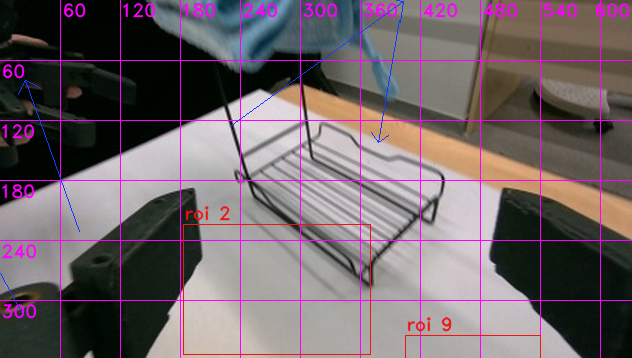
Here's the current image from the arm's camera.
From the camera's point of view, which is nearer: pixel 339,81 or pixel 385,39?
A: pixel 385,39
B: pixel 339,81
A
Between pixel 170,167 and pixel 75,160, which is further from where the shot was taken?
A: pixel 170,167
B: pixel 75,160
B
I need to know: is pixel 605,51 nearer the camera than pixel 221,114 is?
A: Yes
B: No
B
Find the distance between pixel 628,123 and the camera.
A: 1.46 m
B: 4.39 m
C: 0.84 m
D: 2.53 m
A
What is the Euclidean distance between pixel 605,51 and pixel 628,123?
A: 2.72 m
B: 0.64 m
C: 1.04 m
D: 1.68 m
B
